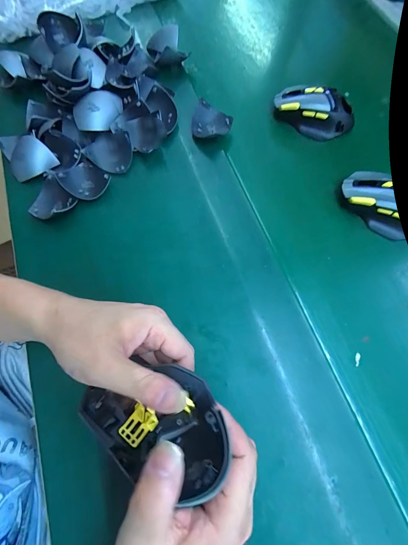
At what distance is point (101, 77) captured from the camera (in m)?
0.377

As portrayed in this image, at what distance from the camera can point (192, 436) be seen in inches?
7.98

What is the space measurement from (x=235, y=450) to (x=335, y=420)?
131 millimetres

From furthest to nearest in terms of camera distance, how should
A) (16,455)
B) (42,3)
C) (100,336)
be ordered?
(42,3) → (16,455) → (100,336)

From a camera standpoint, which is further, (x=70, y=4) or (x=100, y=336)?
(x=70, y=4)

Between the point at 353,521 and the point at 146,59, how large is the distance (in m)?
0.601

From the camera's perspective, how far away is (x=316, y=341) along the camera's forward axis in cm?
28.1

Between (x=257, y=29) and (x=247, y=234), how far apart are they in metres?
0.416

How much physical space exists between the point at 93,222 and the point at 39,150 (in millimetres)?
122

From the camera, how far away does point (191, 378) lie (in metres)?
0.200

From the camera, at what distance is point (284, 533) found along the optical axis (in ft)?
0.727

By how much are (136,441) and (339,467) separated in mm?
190

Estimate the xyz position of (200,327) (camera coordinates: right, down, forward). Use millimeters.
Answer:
(-4, 61, 280)

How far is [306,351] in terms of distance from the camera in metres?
0.274

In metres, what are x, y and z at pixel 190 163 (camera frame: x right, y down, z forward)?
(-0.018, -0.147, 0.342)

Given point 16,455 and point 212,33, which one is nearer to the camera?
point 16,455

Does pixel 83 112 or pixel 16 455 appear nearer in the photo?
pixel 16 455

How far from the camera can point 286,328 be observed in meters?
0.281

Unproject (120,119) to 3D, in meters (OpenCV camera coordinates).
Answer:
(-0.116, -0.211, 0.350)

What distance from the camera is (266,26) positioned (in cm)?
45.6

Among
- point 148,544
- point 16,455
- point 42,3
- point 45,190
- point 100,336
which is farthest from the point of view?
point 42,3

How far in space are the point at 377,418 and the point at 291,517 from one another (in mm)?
126

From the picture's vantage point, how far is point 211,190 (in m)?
0.338
